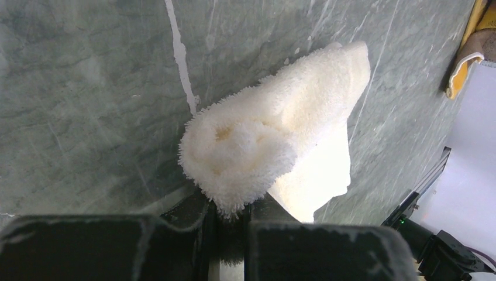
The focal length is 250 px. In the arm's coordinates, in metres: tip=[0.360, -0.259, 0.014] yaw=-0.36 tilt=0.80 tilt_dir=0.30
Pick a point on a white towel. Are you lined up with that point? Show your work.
White towel: at (264, 141)
Where the gripper would land if it went straight down: (224, 162)
Offset right in the image ≈ -0.002 m
Offset up in the image ≈ 0.029 m
Image right, in the arm's axes = (cos(yaw), sin(yaw)) = (cos(-0.36), sin(-0.36)) = (0.936, -0.352)
Image up, in the arm's axes = (-sin(yaw), cos(yaw)) = (0.352, 0.936)
Move = offset right × image right + offset up × image up = -0.002 × (0.936, -0.352) + 0.029 × (0.352, 0.936) = (0.008, 0.028) m
Goal = tip + move = (0.360, -0.259) + (0.008, 0.028) = (0.368, -0.231) m
Length of the move = √(0.008² + 0.028²) = 0.029 m
Lined up (within 0.02 m)? 0.029 ≥ 0.02, so no
